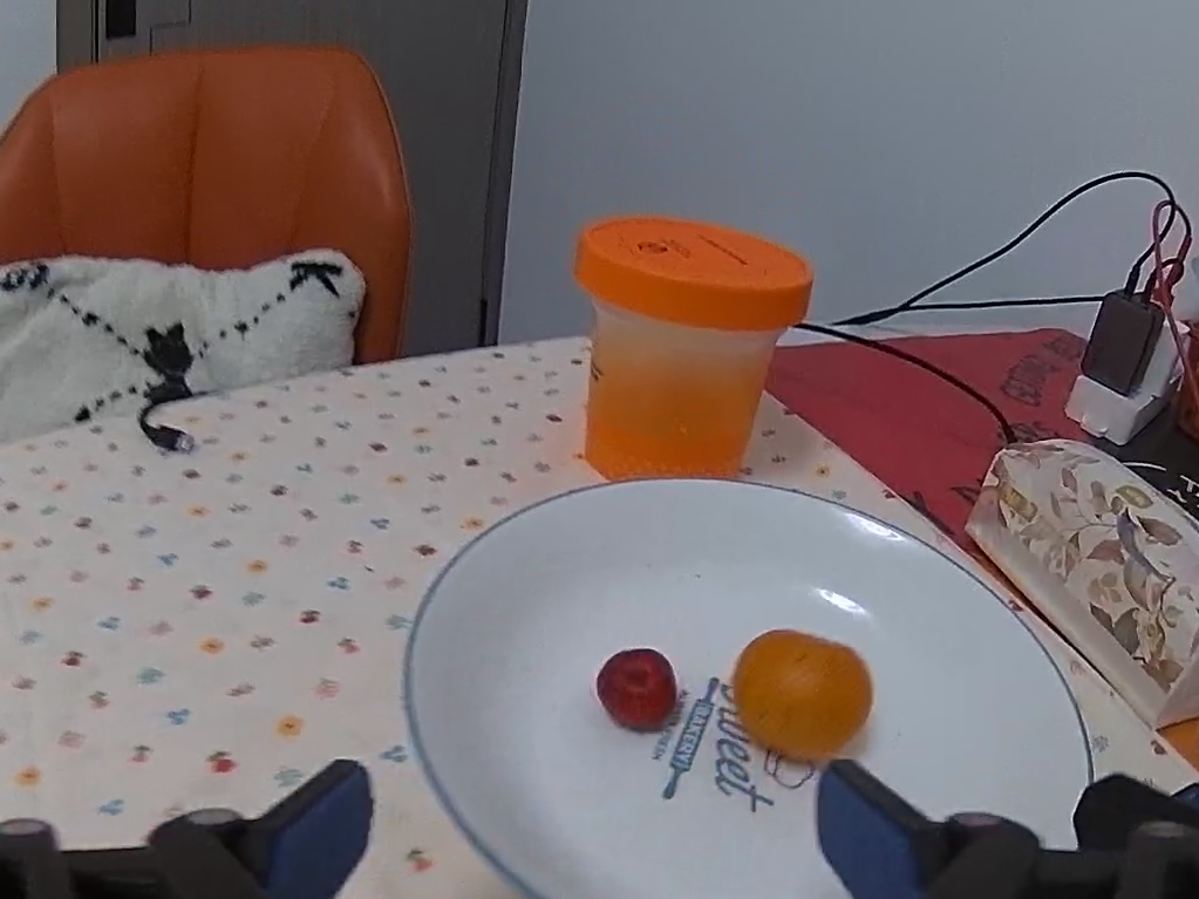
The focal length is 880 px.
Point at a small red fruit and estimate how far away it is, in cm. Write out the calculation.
Pixel: (635, 687)
Opposite edges: (633, 650), (642, 733)
Apparent span = sqrt((642 - 633)^2 + (733 - 650)^2) = 83 px
True span: about 2.5 cm
Depth = focal length * true span / apparent span = 880 * 2.5 / 83 = 26.5 cm
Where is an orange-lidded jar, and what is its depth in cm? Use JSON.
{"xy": [686, 345], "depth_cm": 33.7}
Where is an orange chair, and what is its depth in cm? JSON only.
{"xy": [184, 182], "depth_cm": 71.4}
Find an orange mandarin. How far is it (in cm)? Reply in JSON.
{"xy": [803, 690], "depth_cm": 23.9}
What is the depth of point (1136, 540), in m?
0.296
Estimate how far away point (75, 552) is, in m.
0.302
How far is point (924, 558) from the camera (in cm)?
29.8
